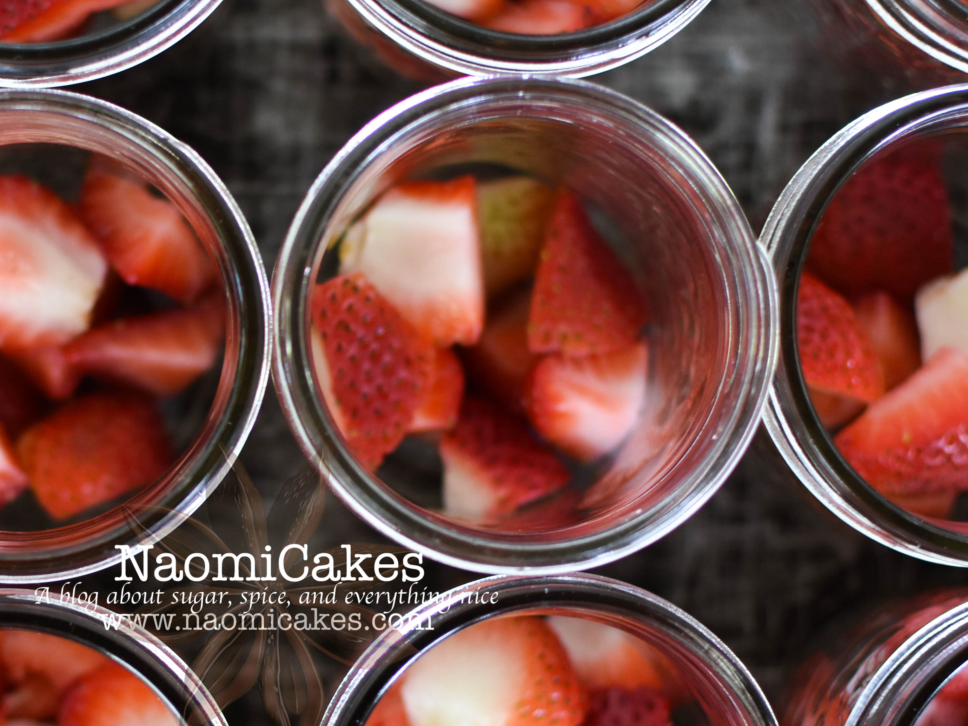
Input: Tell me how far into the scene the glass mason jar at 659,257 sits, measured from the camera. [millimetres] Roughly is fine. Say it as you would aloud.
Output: Two hundred seventy-nine millimetres.
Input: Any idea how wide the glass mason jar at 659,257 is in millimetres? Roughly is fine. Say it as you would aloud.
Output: Seventy-two millimetres.
